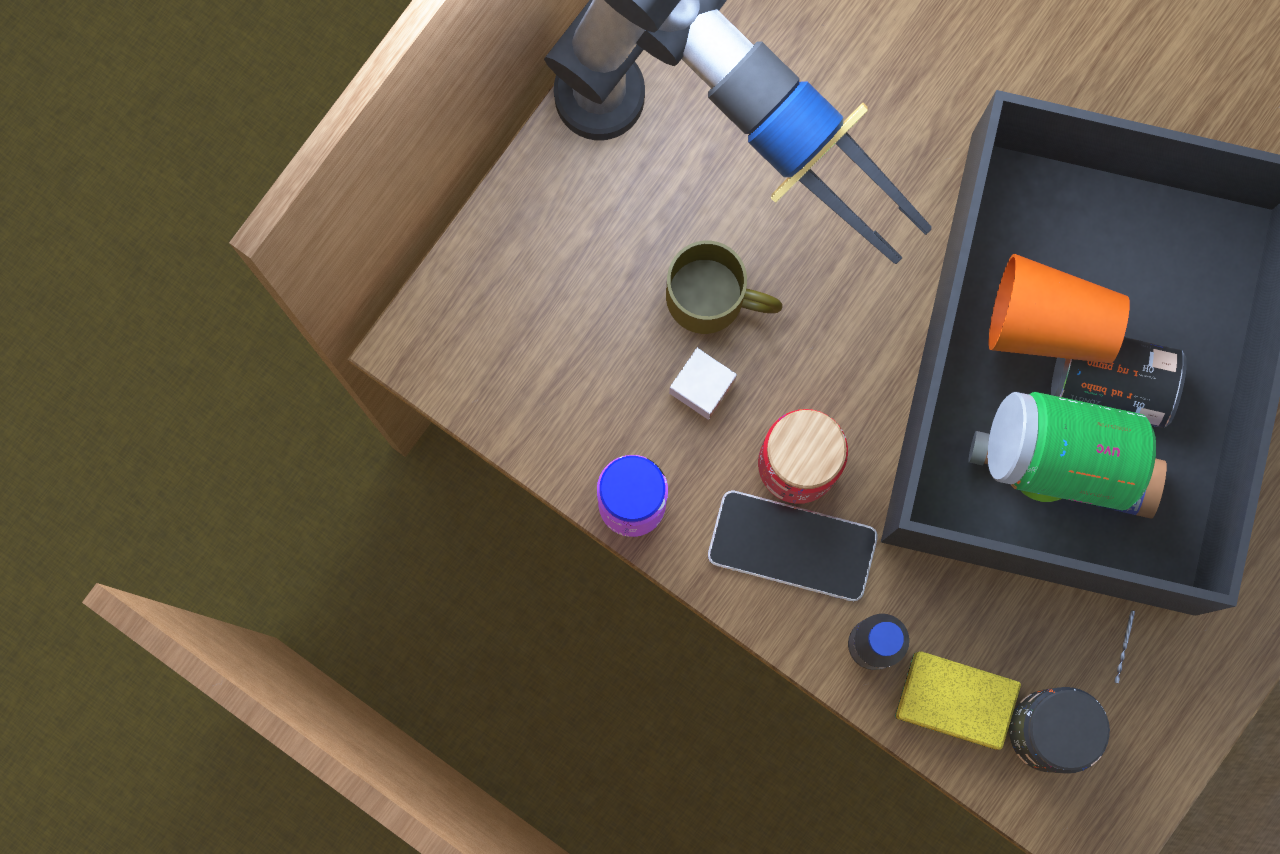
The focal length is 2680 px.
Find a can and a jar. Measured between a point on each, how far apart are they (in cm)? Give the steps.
Can: pixel (1127, 380), depth ~ 243.9 cm
Jar: pixel (802, 456), depth ~ 237.8 cm
Gap across the image ~ 30.8 cm
Depth gap = 243.9 - 237.8 = 6.1 cm
Total distance = sqrt(gap across the image**2 + depth gap**2) = sqrt(30.8**2 + 6.1**2) = 31.4 cm
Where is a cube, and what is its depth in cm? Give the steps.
Position in the image: (702, 383)
Edge pixels: (688, 405), (717, 361)
Apparent size = sqrt((717 - 688)**2 + (405 - 361)**2) = 53 px
Physical size ~ 4.9 cm
Distance from the camera = focal length * physical size / apparent size = 2680 * 4.9 / 53 = 247.8 cm
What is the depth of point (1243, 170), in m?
2.418
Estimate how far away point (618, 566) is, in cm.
336.3
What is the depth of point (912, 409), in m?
2.485
